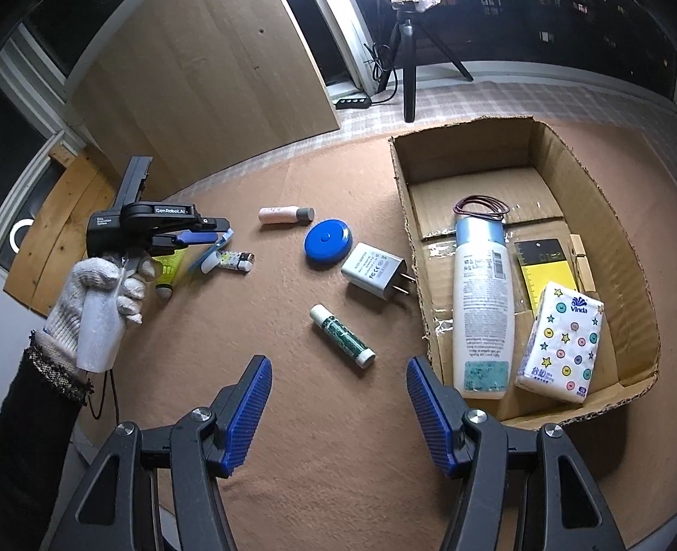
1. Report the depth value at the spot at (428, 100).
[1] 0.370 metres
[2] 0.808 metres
1
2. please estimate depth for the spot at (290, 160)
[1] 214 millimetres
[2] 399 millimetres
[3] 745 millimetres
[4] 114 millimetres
2
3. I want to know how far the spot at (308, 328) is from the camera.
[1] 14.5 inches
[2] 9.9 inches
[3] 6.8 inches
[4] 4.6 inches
2
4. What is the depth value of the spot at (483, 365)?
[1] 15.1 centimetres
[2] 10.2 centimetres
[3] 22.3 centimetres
1
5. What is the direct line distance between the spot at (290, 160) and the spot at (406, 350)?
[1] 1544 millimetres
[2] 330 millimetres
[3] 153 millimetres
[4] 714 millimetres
2
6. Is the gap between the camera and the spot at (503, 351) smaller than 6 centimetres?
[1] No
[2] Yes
1
